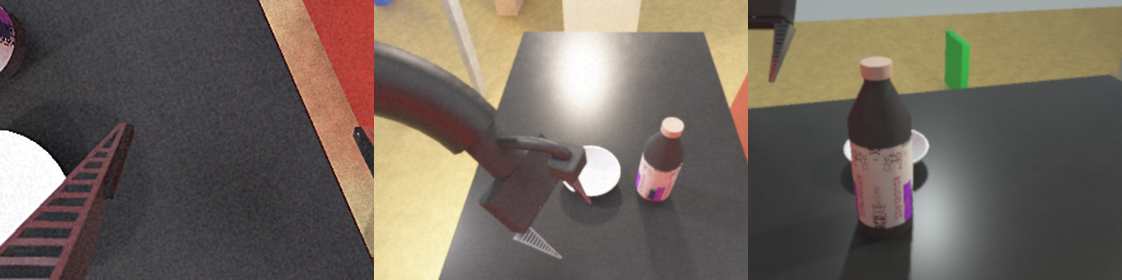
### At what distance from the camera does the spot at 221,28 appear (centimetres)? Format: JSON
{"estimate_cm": 27}

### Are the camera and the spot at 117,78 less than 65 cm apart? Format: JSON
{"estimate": true}

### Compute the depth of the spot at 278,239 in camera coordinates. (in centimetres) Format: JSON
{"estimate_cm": 26}

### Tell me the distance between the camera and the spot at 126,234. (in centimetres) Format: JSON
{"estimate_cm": 28}

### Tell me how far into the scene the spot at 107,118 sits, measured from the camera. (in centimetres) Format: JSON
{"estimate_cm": 28}

